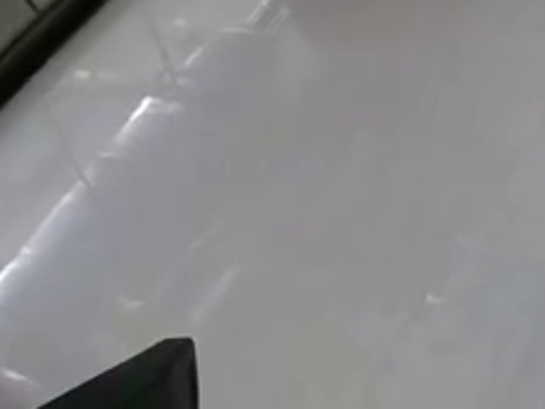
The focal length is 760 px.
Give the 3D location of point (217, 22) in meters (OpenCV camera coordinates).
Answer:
(-0.033, -0.112, 0.485)

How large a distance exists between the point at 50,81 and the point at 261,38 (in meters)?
0.14

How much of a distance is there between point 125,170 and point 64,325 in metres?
0.10

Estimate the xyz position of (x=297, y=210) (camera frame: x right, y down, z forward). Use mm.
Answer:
(12, 3, 348)

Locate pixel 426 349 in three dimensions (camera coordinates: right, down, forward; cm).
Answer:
(5.7, 5.4, 27.7)

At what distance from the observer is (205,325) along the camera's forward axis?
1.050 feet

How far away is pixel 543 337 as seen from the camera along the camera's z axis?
0.26m

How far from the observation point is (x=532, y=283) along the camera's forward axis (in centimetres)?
28.0

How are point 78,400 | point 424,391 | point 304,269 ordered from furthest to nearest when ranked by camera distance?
point 304,269
point 424,391
point 78,400

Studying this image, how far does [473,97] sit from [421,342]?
0.455 feet

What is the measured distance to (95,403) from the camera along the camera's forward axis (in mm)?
84

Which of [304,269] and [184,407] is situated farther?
[304,269]

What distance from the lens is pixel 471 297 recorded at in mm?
286

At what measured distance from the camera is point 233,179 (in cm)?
37.8

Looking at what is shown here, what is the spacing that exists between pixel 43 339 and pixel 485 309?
0.636 feet

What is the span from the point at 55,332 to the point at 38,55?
23.8 centimetres

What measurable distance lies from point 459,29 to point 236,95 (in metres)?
0.12

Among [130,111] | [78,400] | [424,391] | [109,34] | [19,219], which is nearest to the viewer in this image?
[78,400]

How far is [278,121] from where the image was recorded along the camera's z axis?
0.40 meters

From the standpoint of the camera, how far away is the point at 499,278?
0.29m

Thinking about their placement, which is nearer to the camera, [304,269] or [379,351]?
[379,351]

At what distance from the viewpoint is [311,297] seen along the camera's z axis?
0.31m

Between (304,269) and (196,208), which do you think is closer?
(304,269)
